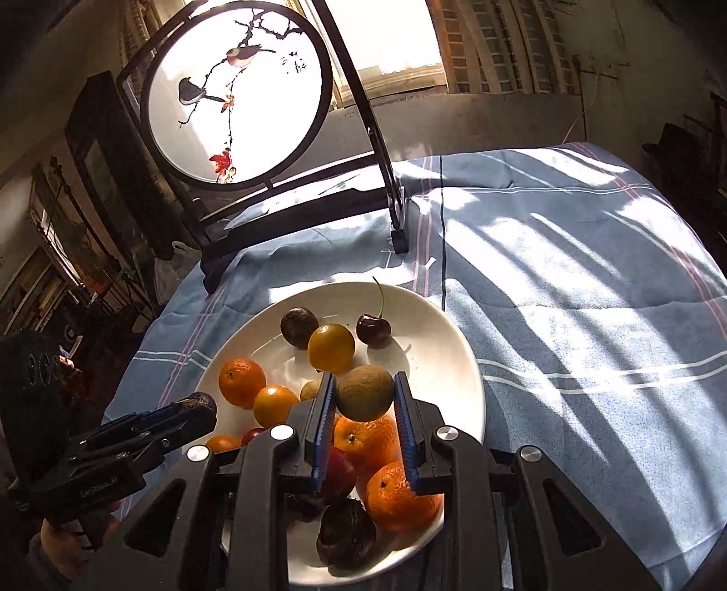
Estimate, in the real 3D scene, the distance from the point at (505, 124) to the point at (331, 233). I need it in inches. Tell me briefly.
distance from the point at (505, 124) to the point at (331, 233) is roughly 31.5 inches

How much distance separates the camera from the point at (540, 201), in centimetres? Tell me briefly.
From the lens, the point at (540, 201) is about 31.4 centimetres away.

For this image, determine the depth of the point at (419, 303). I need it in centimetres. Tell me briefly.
The distance between the lens and the point at (419, 303) is 22.0 centimetres.

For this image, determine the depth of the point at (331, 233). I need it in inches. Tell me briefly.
The depth of the point at (331, 233) is 16.7 inches.

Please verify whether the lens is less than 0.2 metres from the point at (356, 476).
Yes.

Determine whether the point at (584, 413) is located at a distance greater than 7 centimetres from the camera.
Yes.

